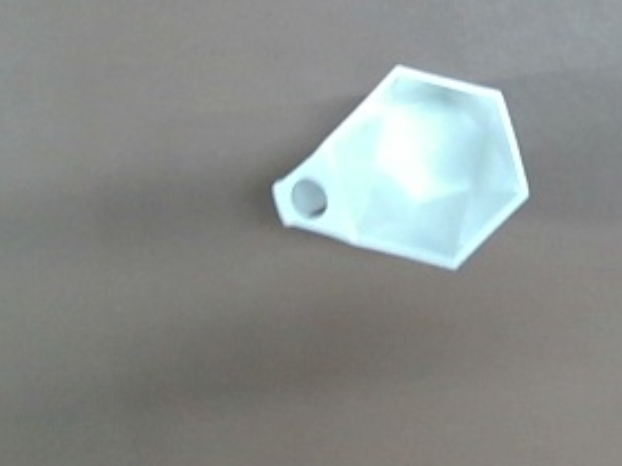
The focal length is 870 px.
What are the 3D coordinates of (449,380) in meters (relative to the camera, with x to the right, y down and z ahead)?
(0.076, 0.081, 0.474)

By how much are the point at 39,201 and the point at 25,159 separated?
0.93 inches

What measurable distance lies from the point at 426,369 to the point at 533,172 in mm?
122

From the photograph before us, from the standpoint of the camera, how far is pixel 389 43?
1.460ft

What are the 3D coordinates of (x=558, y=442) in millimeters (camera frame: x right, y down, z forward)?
(137, 117, 470)

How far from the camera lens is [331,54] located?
45.1 centimetres

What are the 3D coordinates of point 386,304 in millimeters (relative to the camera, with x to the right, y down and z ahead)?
(42, 38, 471)

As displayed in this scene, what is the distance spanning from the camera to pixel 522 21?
0.431 metres

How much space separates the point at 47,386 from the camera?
1.677ft

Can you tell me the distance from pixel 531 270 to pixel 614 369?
0.072m

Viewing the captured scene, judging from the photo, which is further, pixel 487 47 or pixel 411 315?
pixel 411 315

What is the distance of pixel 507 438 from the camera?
1.556 feet

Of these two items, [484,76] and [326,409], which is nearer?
[484,76]

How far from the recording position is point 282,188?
39.2 cm

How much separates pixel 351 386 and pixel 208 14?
8.41 inches

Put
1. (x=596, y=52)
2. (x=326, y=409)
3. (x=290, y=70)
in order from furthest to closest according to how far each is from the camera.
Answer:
(x=326, y=409) > (x=290, y=70) > (x=596, y=52)

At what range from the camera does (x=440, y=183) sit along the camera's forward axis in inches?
17.41

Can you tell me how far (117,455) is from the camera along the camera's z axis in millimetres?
513

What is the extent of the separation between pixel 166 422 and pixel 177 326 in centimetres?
5.5

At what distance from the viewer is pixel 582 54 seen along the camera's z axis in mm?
429

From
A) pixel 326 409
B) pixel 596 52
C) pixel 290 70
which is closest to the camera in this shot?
pixel 596 52

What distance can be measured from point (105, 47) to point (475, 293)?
0.234m

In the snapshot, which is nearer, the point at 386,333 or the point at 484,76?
the point at 484,76
